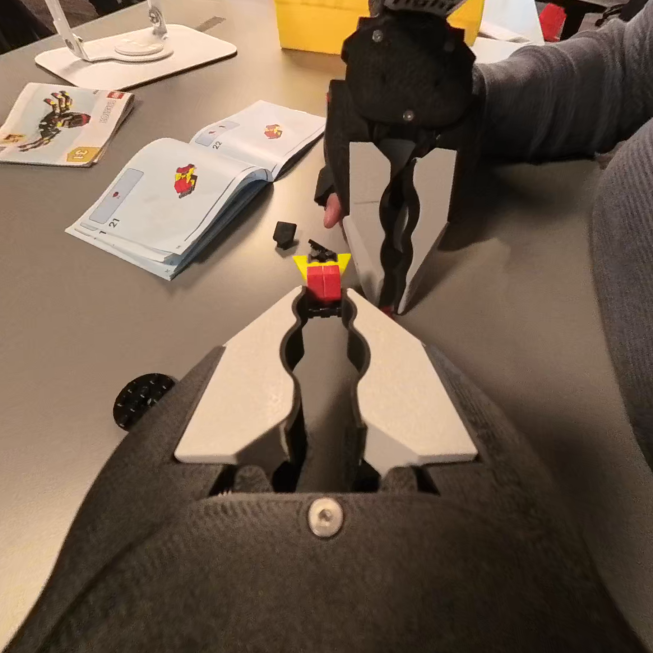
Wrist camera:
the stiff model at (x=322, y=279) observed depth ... 13.7 centimeters.
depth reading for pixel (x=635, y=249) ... 17.8 centimeters.
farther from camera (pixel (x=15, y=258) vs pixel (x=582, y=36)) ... Pixel (x=582, y=36).
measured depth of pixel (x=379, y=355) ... 9.2 centimeters.
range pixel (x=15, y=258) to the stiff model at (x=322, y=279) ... 23.3 centimeters.
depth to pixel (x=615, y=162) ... 21.4 centimeters.
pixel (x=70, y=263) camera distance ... 20.7 centimeters.
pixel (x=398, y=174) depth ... 19.7 centimeters.
